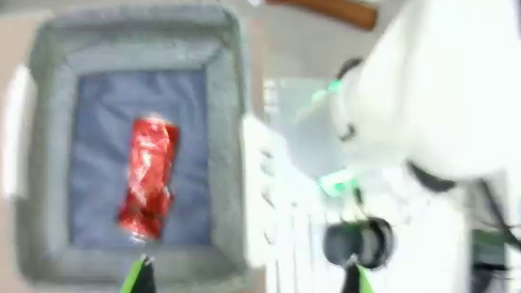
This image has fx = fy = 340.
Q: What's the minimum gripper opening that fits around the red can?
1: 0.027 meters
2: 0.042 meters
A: 2
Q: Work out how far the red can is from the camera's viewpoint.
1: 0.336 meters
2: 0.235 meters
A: 1
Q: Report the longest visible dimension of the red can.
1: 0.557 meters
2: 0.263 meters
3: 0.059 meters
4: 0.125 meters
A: 4
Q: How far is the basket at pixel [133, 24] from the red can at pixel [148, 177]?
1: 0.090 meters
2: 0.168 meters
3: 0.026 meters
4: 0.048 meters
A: 2
